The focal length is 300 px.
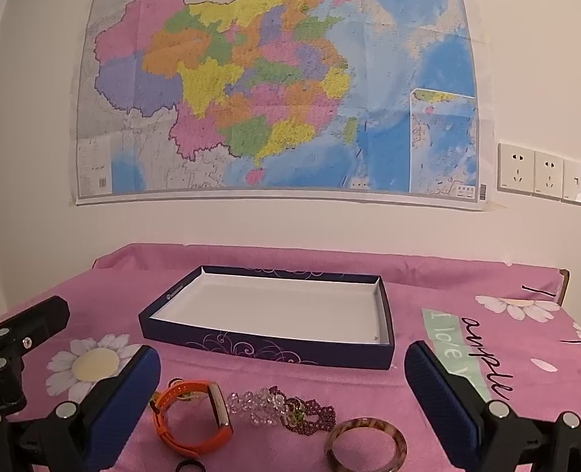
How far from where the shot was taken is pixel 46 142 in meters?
0.64

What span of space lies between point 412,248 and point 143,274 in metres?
0.53

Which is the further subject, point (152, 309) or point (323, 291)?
point (323, 291)

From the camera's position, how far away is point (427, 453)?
0.557 ft

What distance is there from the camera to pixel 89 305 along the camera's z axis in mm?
409

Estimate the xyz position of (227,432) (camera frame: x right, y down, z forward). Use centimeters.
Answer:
(-4.7, 14.5, 18.6)

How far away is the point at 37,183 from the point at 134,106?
0.46 m

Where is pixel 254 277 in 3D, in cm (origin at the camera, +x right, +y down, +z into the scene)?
(-5.9, 6.7, 48.9)

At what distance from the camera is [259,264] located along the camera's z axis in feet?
1.83

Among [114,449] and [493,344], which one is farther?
[493,344]

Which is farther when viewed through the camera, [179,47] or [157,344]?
[179,47]

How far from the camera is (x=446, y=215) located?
500 millimetres

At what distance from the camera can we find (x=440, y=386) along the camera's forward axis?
0.08 m

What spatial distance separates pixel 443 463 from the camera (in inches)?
6.17

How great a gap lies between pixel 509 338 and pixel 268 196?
0.47m

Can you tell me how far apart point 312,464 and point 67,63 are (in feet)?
3.33

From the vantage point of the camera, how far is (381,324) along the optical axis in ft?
1.20

